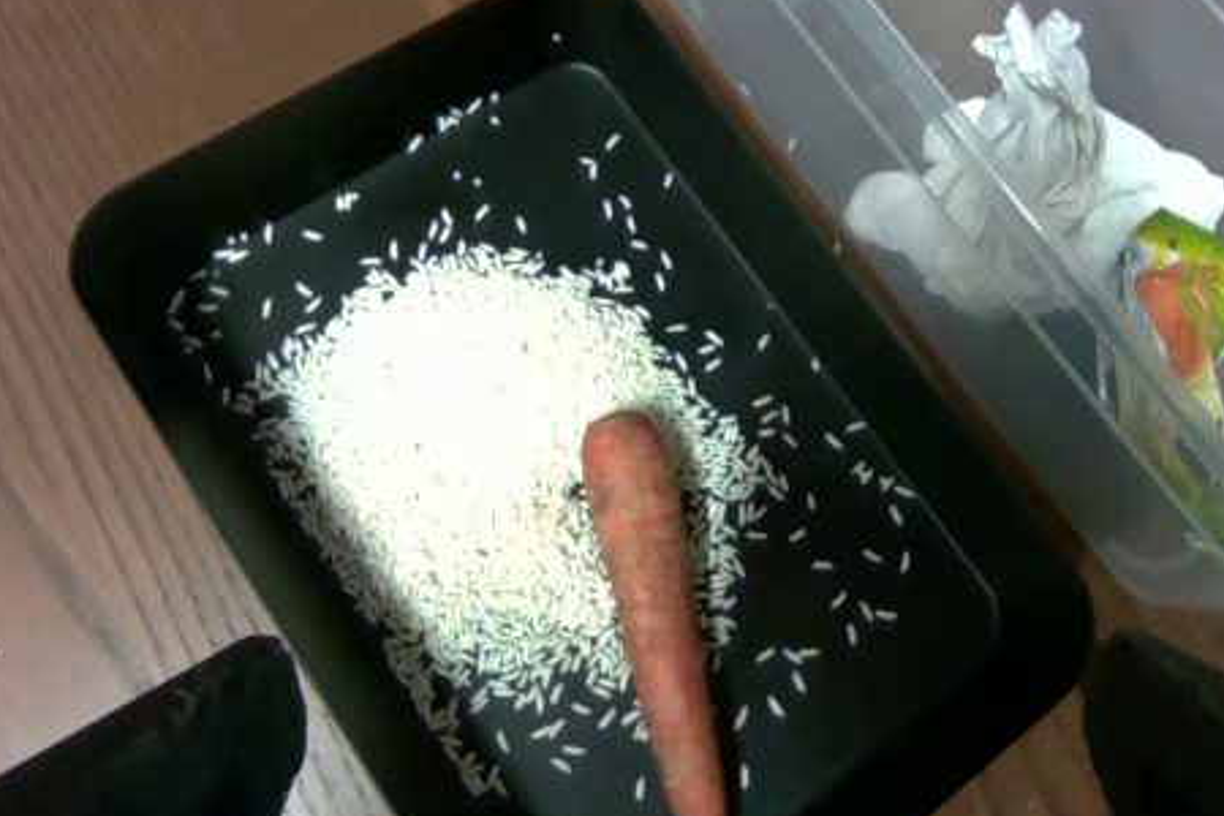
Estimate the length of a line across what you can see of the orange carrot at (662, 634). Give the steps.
True size ≈ 2.3 cm
Edge pixels: (624, 641), (701, 628)
Apparent size = √((701 − 624)² + (641 − 628)²) = 78 px
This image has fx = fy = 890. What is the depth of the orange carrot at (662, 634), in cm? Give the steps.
Depth = focal length × true size / apparent size = 890 × 2.3 / 78 = 26.2 cm
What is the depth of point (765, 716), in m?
0.270
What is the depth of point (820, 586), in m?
0.282
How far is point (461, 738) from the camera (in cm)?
25.8
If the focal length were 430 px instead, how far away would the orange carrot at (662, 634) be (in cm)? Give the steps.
Depth = focal length × true size / apparent size = 430 × 2.3 / 78 = 12.7 cm
